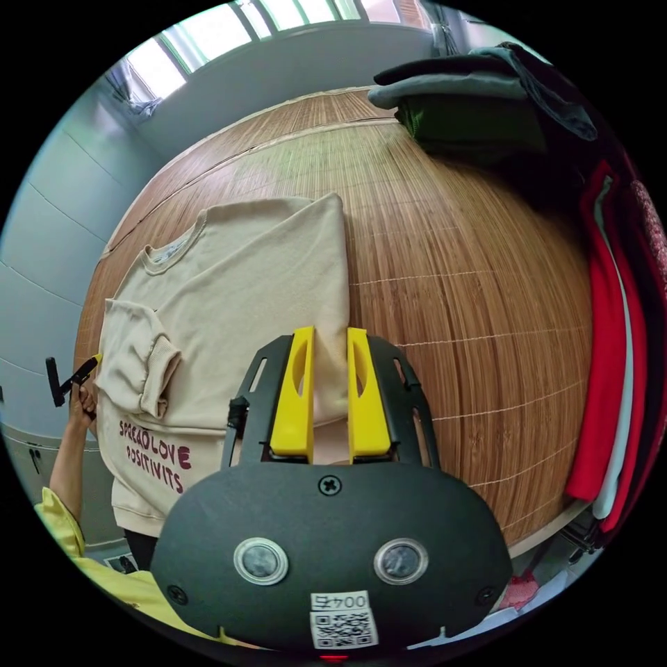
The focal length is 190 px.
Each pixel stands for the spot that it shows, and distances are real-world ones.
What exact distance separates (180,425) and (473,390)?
1.250 feet

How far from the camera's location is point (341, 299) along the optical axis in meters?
0.207

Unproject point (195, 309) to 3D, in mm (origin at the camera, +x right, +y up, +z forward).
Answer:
(-220, 49, 259)

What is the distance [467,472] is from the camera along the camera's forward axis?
15.0 centimetres

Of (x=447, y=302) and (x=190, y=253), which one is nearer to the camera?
(x=447, y=302)

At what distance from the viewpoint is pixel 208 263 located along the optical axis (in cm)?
28.1

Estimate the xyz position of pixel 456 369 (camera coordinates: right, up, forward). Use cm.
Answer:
(12.8, -3.0, 18.1)

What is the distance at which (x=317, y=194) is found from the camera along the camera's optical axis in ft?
0.921

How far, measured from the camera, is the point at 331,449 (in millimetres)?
180

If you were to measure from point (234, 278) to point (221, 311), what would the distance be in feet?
0.173

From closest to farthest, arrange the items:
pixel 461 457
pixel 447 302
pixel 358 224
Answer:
pixel 461 457 → pixel 447 302 → pixel 358 224

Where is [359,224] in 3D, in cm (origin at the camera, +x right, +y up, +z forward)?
(3.5, 16.6, 24.9)

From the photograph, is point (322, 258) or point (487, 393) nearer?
point (487, 393)

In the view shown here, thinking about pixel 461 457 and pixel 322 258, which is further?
pixel 322 258

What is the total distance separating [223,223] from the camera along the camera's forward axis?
301 millimetres

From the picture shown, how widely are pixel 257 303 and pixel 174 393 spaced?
0.620ft

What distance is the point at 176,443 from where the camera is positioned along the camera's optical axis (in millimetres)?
216

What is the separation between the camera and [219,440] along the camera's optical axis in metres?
0.206

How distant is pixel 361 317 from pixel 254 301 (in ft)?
0.455

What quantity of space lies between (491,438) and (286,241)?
35.6 cm

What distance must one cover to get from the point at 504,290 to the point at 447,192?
0.188 metres

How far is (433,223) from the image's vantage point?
0.226m

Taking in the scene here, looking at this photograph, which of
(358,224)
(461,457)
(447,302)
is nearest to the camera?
(461,457)
